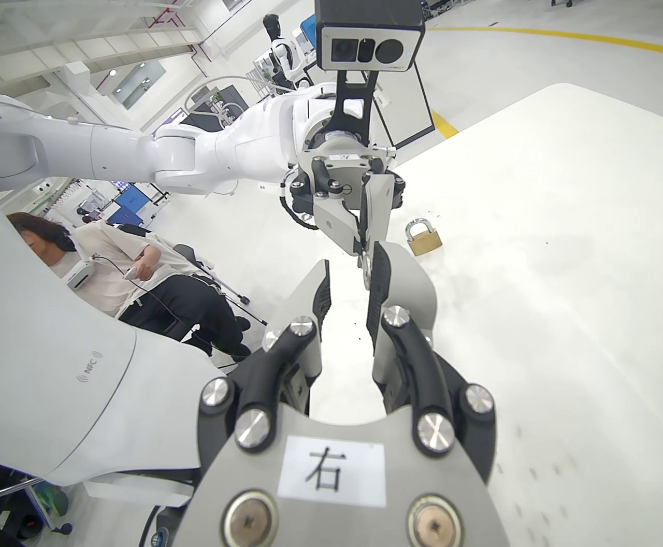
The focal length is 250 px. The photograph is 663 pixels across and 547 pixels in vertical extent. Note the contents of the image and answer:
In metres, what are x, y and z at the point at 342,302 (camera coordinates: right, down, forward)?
(0.021, 0.067, 0.405)

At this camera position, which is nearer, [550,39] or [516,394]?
[516,394]

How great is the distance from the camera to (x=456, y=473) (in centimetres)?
5.1

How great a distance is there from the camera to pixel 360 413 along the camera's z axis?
0.278 m

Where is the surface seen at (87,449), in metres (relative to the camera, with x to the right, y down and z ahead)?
(-0.286, 0.223, 0.266)

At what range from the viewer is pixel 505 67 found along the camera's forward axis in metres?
2.236

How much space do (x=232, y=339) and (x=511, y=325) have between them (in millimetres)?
1287

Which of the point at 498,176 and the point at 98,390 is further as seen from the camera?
the point at 498,176

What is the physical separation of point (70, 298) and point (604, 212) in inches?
26.11

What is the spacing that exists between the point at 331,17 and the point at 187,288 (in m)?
1.222

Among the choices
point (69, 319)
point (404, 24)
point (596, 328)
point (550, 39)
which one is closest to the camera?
point (404, 24)

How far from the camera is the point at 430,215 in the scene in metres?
0.419

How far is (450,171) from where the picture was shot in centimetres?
46.4

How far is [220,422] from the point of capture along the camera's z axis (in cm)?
6.3

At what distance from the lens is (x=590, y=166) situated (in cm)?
30.8

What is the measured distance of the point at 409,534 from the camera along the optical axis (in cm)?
4.3

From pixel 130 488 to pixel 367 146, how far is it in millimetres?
527

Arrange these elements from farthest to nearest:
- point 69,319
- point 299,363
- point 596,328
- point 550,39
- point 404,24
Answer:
point 550,39, point 69,319, point 596,328, point 404,24, point 299,363

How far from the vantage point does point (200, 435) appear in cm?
6.2

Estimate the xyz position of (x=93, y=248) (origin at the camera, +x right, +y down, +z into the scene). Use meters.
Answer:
(-1.000, -0.053, 1.013)

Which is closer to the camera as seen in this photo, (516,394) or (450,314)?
(516,394)

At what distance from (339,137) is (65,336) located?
0.383 meters
